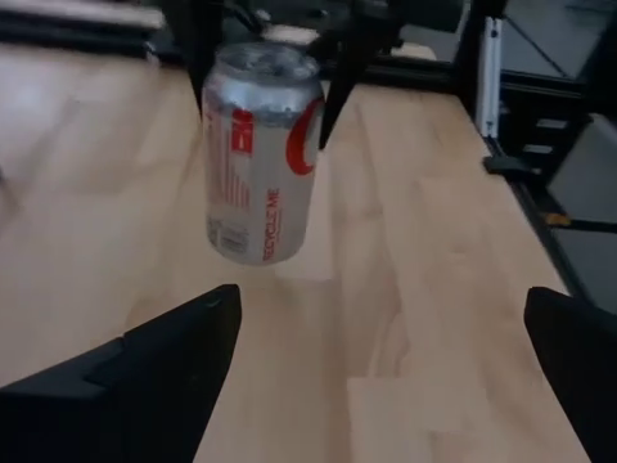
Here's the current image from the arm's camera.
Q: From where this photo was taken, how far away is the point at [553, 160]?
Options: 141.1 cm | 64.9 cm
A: 64.9 cm
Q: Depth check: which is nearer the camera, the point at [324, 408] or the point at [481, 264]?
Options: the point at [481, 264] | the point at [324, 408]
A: the point at [324, 408]
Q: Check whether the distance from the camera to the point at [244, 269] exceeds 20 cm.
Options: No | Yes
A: Yes
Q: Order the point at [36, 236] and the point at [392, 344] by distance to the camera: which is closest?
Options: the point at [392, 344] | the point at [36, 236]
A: the point at [392, 344]
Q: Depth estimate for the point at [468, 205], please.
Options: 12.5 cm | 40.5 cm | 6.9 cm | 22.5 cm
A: 40.5 cm
